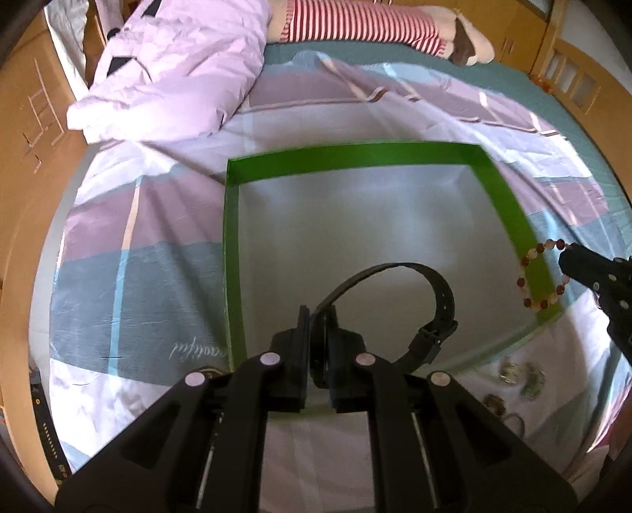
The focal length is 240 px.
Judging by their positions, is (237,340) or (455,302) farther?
(455,302)

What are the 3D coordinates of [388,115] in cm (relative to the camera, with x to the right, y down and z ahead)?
(12.1, -22.7, 34.7)

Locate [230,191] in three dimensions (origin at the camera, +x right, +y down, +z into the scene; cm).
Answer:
(-7.1, -4.9, 18.9)

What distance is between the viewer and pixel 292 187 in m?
0.240

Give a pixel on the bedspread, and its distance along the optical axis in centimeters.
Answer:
[130,252], 23.6 centimeters

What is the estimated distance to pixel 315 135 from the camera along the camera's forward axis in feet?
1.046

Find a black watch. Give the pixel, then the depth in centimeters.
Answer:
(445, 302), 11.7 centimeters

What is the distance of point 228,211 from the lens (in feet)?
0.588

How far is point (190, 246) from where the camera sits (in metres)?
0.239

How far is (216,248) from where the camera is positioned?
0.784 feet

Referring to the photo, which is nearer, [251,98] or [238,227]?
[238,227]

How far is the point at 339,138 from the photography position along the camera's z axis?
31.6 cm

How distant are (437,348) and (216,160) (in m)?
0.324

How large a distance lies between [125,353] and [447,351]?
1.075 feet

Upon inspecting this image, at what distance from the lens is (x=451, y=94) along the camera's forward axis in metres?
0.405

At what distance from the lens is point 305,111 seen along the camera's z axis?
0.347m

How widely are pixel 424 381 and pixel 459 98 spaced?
0.588 meters

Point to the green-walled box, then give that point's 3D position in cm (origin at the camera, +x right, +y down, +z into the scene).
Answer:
[233, 244], at (-6.3, -0.5, 17.8)

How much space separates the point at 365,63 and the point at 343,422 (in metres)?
0.679

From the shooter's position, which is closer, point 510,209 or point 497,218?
point 510,209

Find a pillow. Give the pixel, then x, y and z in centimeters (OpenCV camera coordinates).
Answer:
(173,71), at (-24.5, -31.0, 27.8)
